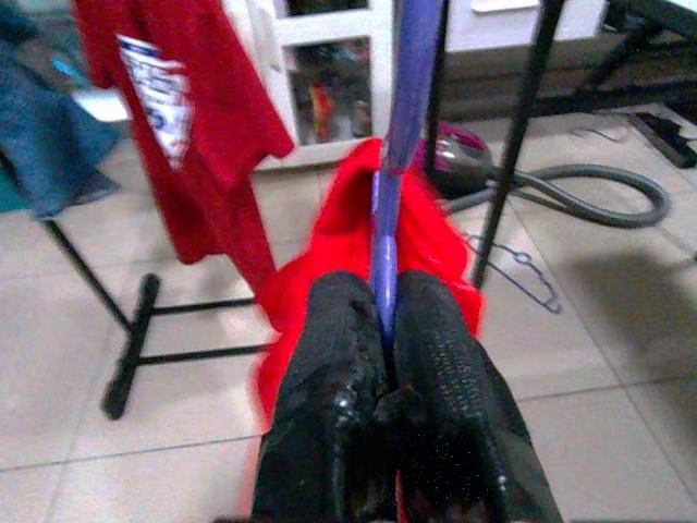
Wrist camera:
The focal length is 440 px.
Checking: how far is pixel <671, 475> from my camera right now?
Answer: 30.1 inches
For pixel <83, 475> and pixel <219, 29>, which is farther from the camera?
Answer: pixel <83, 475>
Range to pixel <303, 23>?
Answer: 44.2 inches
What distance is pixel <260, 239> from the camera at?
Answer: 26.9 inches
Give an estimate of the distance between pixel <303, 23> and pixel <671, 475>.
Answer: 49.0 inches
Who is nearer to the camera, pixel <86, 131> or pixel <415, 291>?
Answer: pixel <415, 291>
